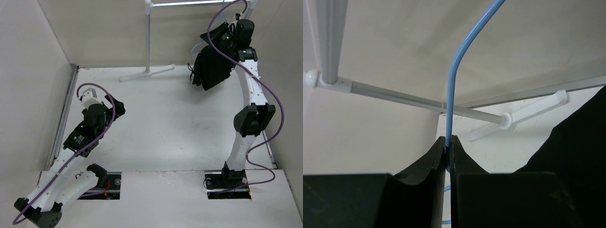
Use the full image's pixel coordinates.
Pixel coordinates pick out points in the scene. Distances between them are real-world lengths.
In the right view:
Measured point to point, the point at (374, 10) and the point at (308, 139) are 63.7 cm apart.
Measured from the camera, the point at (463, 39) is 34.9 cm away.
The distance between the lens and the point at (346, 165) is 77.0 cm.
